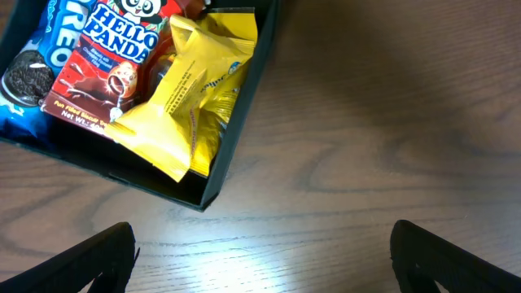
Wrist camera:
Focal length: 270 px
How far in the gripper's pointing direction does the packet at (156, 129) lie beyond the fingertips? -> 11.3 cm.
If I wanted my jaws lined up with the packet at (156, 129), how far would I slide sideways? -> Left by 7.7 cm.
